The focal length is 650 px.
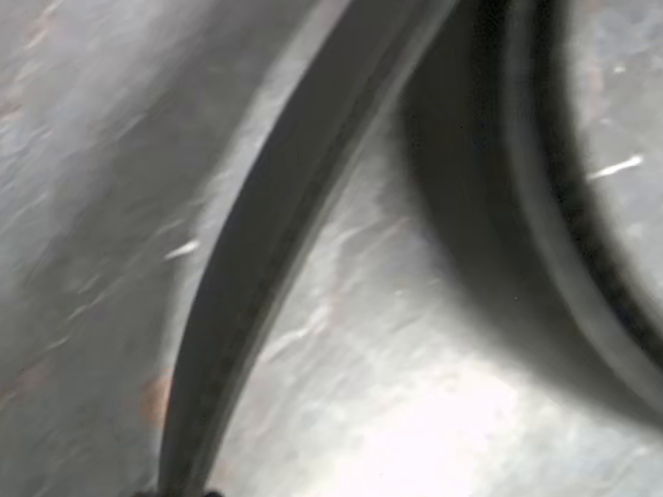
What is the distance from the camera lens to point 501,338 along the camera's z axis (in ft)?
0.482

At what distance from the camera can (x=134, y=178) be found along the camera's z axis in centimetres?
12.0

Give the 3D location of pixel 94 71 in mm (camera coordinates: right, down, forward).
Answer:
(-46, -32, 116)

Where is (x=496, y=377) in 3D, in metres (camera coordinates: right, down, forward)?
(0.031, 0.023, 0.147)

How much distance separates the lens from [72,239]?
0.116 m

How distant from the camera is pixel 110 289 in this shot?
0.119 metres

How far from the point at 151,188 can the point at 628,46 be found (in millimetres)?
106

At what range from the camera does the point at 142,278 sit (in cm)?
12.1

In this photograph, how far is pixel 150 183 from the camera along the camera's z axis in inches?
4.75

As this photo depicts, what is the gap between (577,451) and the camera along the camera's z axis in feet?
0.505

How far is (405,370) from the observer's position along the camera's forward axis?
14.0cm

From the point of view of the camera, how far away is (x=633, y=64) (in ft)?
0.506

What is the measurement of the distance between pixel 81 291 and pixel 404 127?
0.072 metres

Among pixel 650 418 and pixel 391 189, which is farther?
pixel 650 418

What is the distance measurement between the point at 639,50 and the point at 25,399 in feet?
0.470

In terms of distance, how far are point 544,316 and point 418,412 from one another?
0.031 m

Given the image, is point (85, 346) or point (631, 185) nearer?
point (85, 346)

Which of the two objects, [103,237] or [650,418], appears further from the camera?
[650,418]

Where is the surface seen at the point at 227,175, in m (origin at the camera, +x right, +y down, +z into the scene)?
(-0.021, -0.013, 0.126)

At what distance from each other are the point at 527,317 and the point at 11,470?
0.344 feet

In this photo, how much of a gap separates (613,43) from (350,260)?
7.2cm
